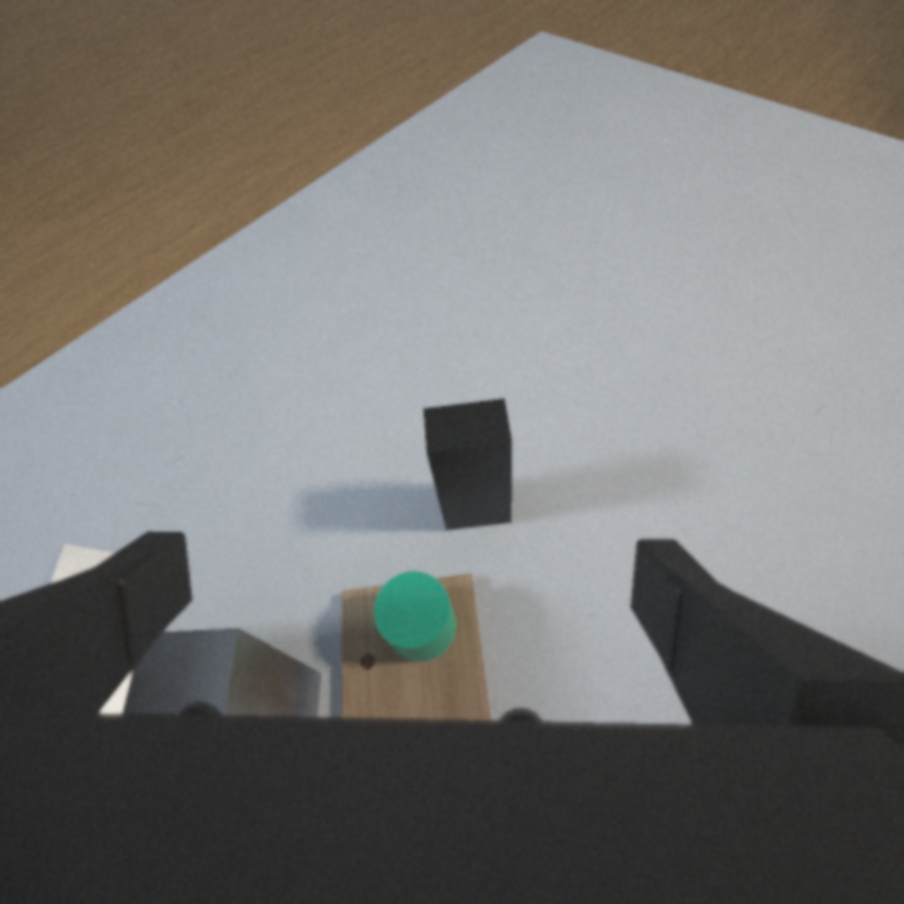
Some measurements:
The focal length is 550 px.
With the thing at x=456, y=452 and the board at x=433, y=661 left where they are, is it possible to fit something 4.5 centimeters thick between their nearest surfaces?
Nope
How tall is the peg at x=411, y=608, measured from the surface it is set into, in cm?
About 3.4 centimeters
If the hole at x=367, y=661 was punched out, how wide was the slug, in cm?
About 0.8 centimeters
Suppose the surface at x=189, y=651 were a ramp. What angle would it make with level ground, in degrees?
About 0 deg
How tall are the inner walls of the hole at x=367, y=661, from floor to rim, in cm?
About 0.6 centimeters
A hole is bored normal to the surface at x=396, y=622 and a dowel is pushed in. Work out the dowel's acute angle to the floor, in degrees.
About 90 deg
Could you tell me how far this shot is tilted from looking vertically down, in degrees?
About 31 deg
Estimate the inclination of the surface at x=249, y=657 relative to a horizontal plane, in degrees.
About 90 deg
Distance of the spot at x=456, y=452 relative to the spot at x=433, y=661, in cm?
About 10.8 centimeters
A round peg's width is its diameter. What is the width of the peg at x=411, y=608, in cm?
About 3.5 centimeters
